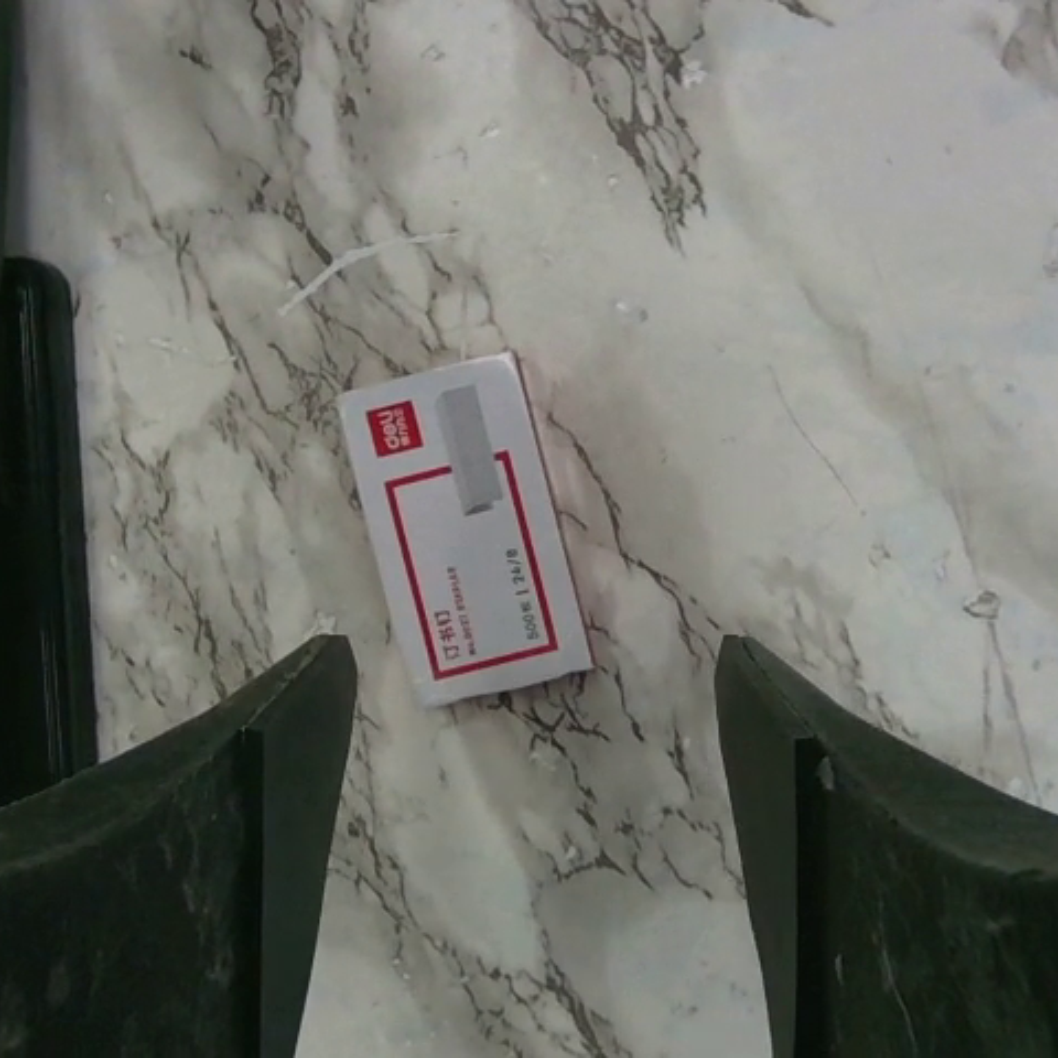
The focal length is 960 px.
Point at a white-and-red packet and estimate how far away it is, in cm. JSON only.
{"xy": [439, 428], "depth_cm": 19.9}
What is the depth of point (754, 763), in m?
0.120
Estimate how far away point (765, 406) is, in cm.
20.8
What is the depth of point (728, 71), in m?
0.207
